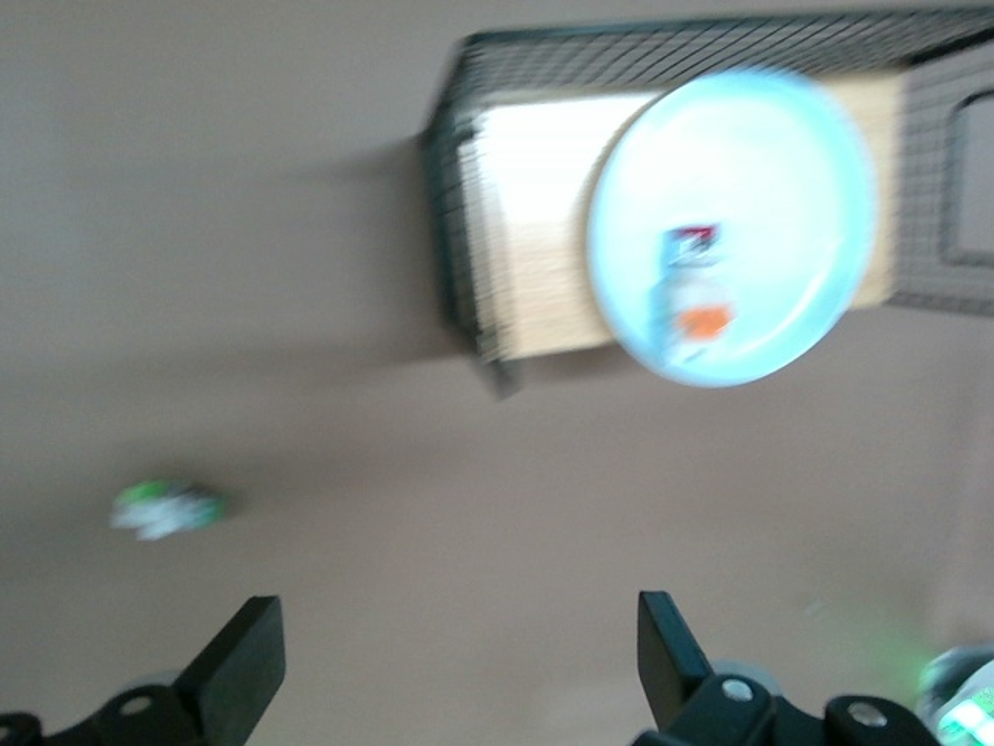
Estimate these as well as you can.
[INFO] horizontal and vertical TCP correction for the pale blue plate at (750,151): Right: 162 mm, up: 183 mm.
[INFO] forward gap from the fingertips along the tool axis to the pale blue plate: 219 mm.
